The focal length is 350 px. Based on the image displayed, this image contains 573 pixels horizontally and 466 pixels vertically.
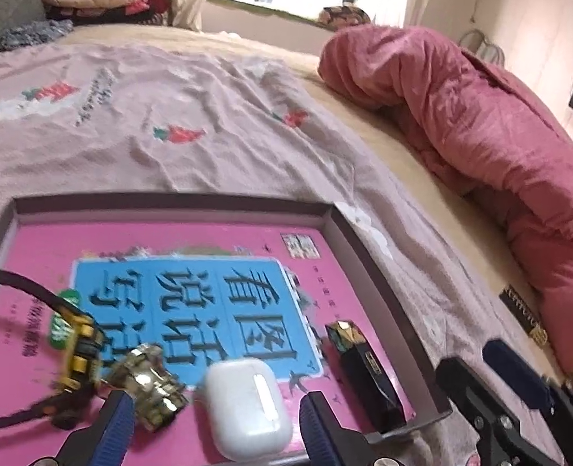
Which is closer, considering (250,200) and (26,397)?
(26,397)

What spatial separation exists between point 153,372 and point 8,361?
0.103 m

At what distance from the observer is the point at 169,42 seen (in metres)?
1.085

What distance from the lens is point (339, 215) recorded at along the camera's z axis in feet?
1.115

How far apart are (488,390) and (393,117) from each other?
913mm

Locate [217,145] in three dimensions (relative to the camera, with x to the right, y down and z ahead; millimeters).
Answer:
(-87, -118, 451)

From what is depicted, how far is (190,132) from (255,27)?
2575 millimetres

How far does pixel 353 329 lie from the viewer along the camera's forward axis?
0.762 feet

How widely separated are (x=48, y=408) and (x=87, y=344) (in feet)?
0.128

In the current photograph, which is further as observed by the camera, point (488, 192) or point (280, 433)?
point (488, 192)

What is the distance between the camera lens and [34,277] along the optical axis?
0.204 metres

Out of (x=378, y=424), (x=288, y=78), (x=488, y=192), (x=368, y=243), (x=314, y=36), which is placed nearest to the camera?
(x=378, y=424)

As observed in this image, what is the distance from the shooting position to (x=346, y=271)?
0.314m

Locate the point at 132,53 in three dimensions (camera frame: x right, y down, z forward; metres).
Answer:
(-0.337, -0.454, 0.712)

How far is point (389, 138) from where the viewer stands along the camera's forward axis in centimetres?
81.1

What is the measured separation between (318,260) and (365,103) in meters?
0.770

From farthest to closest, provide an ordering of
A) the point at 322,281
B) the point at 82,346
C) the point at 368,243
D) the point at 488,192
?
the point at 488,192 > the point at 368,243 > the point at 322,281 > the point at 82,346

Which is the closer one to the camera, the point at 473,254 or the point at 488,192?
the point at 473,254

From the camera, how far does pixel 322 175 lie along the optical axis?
0.493 metres

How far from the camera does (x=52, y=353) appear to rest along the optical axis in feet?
0.548

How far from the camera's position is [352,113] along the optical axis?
87.7 centimetres

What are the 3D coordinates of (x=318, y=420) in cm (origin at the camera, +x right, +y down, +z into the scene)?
(1.1, 5.3, 9.0)

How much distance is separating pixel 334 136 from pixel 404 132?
1.414 ft
